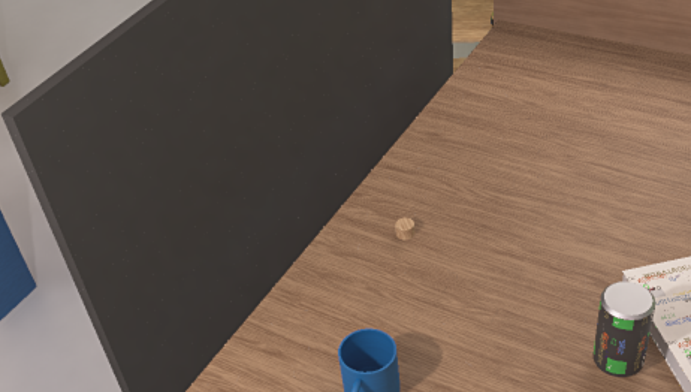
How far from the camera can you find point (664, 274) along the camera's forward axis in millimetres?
1296

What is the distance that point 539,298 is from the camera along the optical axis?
4.343ft

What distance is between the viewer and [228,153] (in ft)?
4.596

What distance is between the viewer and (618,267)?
135.6 cm

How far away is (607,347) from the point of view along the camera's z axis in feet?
3.850

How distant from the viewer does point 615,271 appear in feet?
4.428

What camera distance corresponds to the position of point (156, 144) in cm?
124.5

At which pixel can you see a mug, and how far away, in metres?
[368, 358], 1.242 metres

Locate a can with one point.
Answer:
[622,328]

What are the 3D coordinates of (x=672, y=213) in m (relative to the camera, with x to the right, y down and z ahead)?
(0.510, 0.028, 1.432)

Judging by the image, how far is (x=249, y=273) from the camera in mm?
1549

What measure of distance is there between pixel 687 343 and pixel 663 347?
3.3 cm

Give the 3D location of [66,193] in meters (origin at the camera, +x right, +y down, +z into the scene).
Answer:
(-0.349, -0.003, 1.117)
